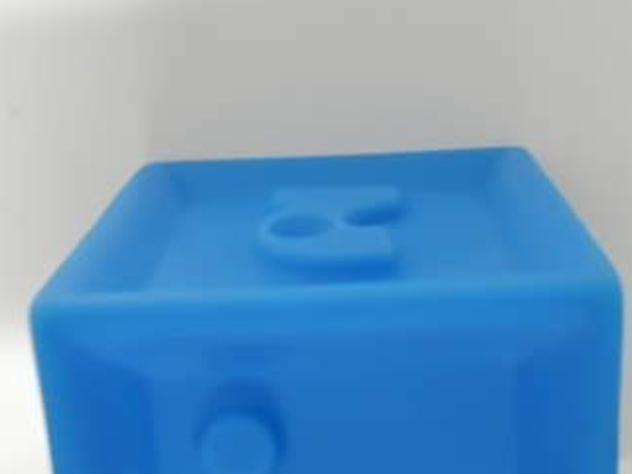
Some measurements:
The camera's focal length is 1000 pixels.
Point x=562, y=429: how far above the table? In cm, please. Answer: Approx. 4.8 cm
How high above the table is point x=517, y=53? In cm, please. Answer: Approx. 0.0 cm
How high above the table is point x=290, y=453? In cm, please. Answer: Approx. 4.8 cm
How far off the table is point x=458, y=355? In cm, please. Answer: Approx. 4.9 cm
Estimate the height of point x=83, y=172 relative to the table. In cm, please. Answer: Approx. 0.0 cm
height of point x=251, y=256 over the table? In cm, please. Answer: Approx. 3.5 cm
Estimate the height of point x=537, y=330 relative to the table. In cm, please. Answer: Approx. 4.9 cm
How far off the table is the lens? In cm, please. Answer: Approx. 13.5 cm
